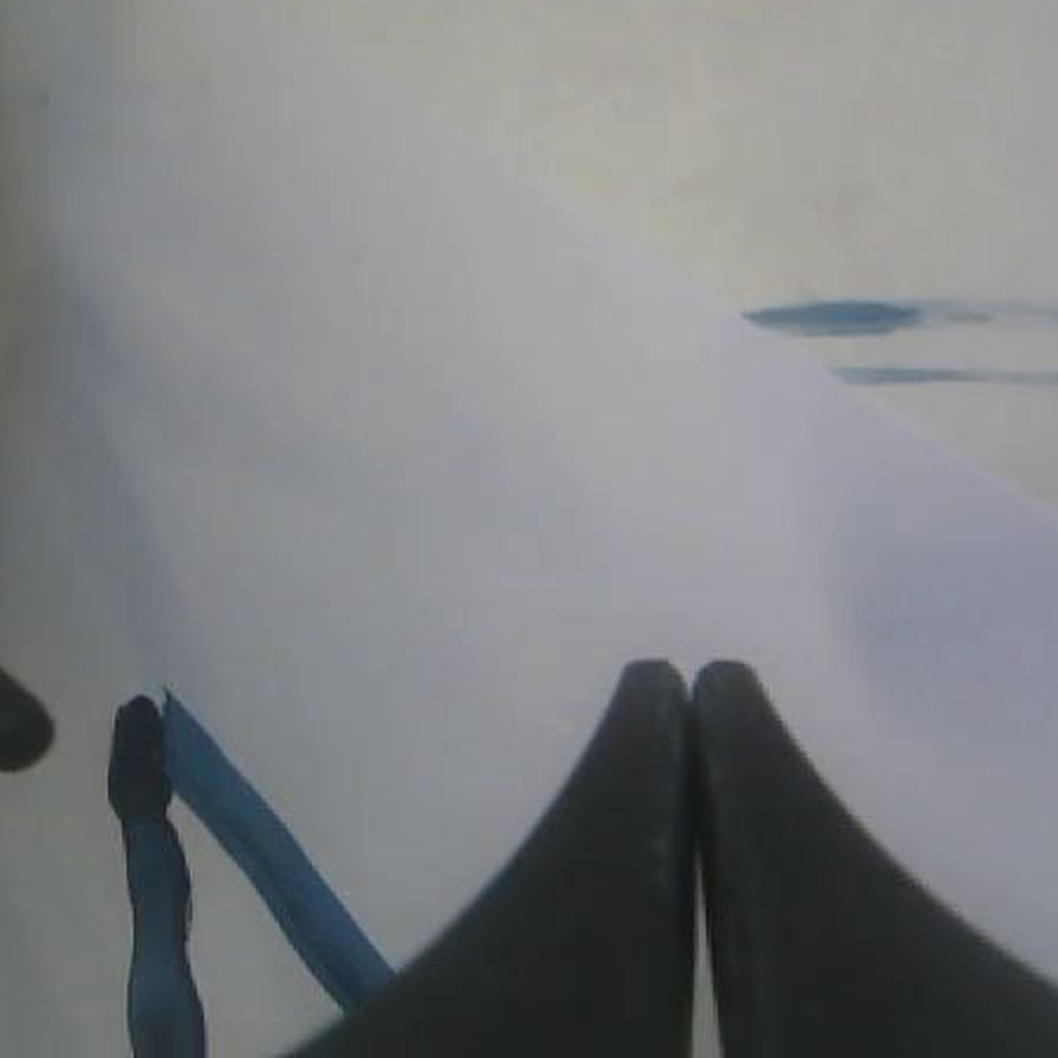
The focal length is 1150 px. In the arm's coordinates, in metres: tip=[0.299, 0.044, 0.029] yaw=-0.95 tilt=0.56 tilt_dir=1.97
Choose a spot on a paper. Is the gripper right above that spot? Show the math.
Paper: at (374, 458)
Where the gripper would land: (753, 703)
Error right in the image ≈ -0.059 m
Error up in the image ≈ 0.021 m
Image right, in the arm's axes = (cos(yaw), sin(yaw)) = (cos(-0.95), sin(-0.95)) = (0.582, -0.813)
Image up, in the arm's axes = (-sin(yaw), cos(yaw)) = (0.813, 0.582)
Move = error right × image right + error up × image up = -0.059 × (0.582, -0.813) + 0.021 × (0.813, 0.582) = (-0.017, 0.060) m
Target = tip + move = (0.299, 0.044) + (-0.017, 0.060) = (0.282, 0.104) m
Length of the move = √((-0.017)² + 0.060²) = 0.062 m
Lined up (within 0.02 m)? 0.062 ≥ 0.02, so no
